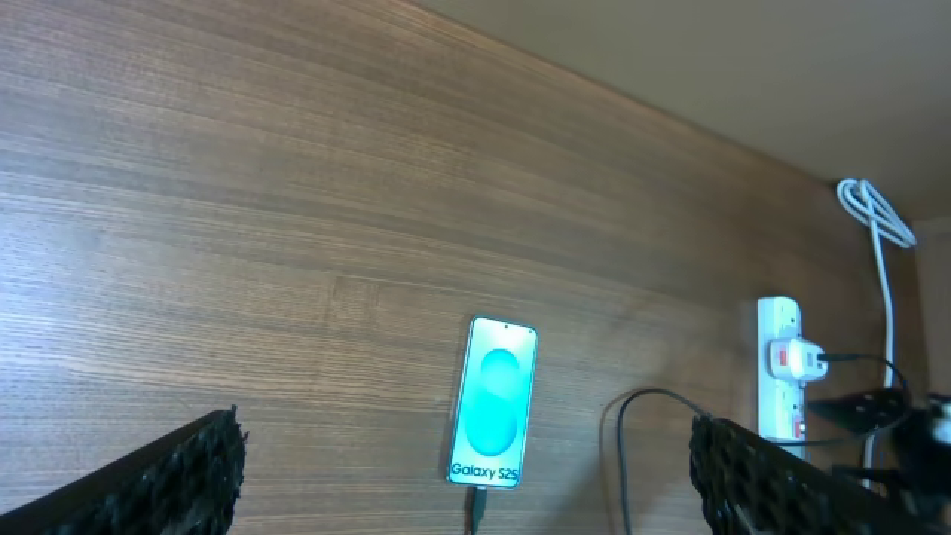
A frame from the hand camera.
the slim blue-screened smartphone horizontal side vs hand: Right
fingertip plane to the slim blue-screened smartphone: 9.8 inches
